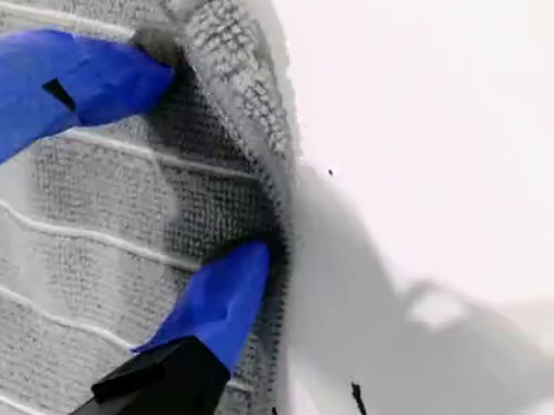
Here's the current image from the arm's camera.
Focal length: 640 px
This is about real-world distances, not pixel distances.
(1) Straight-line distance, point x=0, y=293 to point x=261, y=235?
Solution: 8.3 cm
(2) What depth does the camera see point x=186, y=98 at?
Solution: 13.8 cm
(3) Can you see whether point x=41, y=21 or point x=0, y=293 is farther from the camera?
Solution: point x=0, y=293
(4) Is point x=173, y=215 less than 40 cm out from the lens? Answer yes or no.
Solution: yes
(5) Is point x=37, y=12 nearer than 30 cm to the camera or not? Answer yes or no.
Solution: yes
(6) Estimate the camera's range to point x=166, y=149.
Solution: 14.6 cm
